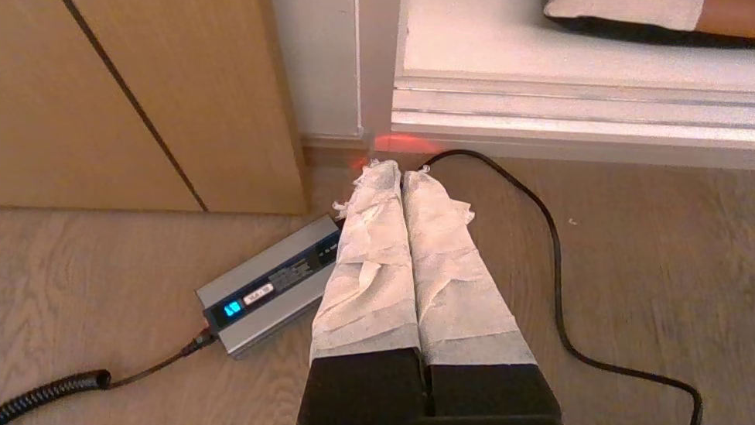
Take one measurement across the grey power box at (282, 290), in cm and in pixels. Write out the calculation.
Real size ~ 10.3 cm
Edges: (259, 254), (298, 314)
Apparent size = sqrt((298 - 259)**2 + (314 - 254)**2) = 72 px
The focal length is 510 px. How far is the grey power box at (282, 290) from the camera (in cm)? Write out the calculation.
Distance = focal length * real size / apparent size = 510 * 10.3 / 72 = 73.0 cm
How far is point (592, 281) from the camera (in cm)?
74.7
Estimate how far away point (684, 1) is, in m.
0.739
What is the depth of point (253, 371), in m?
0.698
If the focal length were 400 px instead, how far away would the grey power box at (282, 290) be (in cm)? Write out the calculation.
Distance = focal length * real size / apparent size = 400 * 10.3 / 72 = 57.2 cm
